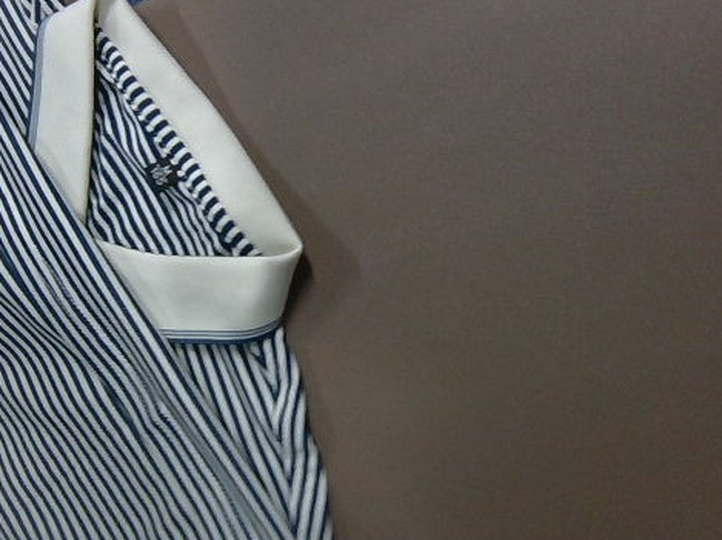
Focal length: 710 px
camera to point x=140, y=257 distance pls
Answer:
approximately 12.4 inches
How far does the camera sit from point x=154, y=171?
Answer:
approximately 12.9 inches
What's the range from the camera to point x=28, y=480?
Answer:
approximately 13.5 inches
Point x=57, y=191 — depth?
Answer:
approximately 12.8 inches
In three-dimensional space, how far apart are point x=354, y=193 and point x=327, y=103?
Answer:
approximately 1.6 inches
